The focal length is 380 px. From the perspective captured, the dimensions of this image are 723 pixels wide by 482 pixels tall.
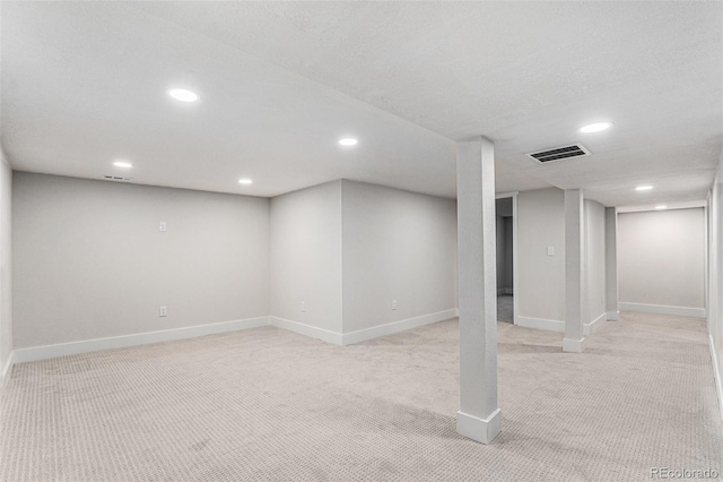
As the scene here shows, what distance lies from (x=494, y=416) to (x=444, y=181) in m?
3.48

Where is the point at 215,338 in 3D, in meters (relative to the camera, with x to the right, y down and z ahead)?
(-2.22, 1.48, 5.74)

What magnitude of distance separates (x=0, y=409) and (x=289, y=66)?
3.78 meters

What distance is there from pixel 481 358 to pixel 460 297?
0.45 metres

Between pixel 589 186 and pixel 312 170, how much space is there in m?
3.50

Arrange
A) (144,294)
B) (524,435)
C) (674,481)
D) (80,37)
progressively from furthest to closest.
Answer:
(144,294) > (524,435) > (674,481) > (80,37)

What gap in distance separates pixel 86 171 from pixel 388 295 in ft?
14.3

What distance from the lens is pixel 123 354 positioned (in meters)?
4.87

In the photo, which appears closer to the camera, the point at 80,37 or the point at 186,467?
the point at 80,37

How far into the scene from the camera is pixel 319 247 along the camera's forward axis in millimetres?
5660

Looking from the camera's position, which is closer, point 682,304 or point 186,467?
point 186,467

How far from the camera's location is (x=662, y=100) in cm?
209

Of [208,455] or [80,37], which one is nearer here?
[80,37]

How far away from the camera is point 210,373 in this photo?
13.5ft

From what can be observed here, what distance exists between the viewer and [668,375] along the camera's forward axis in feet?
13.0

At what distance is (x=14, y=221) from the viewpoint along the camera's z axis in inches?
179

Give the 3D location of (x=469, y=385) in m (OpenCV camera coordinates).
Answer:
(0.78, 1.04, 2.73)

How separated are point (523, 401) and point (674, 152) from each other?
2448 mm

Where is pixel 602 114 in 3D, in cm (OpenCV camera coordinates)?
(148, -78, 233)

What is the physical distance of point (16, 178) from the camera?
458cm

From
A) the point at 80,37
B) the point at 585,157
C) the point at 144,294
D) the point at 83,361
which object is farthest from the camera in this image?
the point at 144,294

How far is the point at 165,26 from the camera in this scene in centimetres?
164

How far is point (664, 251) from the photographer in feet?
25.3
